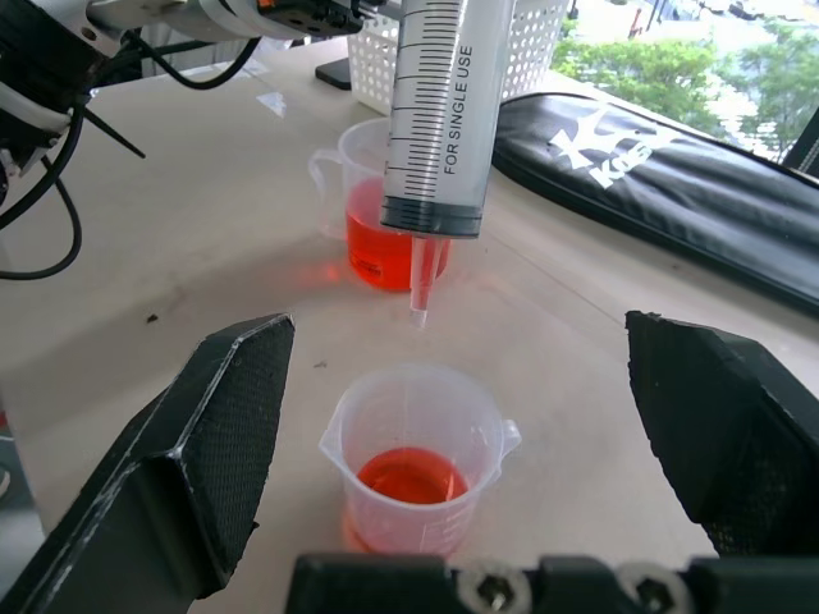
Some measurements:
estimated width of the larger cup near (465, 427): 7.8 centimeters.
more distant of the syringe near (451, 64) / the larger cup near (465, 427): The larger cup.
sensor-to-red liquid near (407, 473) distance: 25.8 centimeters.
